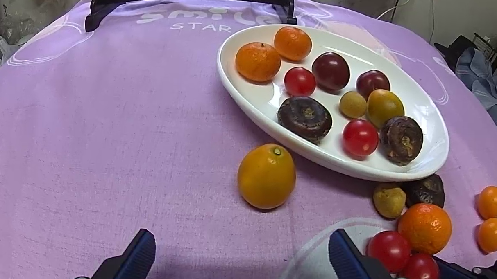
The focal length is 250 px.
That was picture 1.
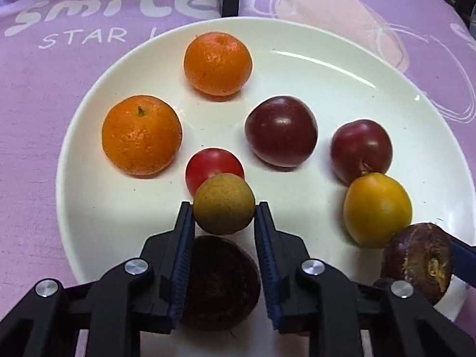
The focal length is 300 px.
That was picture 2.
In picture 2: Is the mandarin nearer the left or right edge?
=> left
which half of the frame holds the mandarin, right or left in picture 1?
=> right
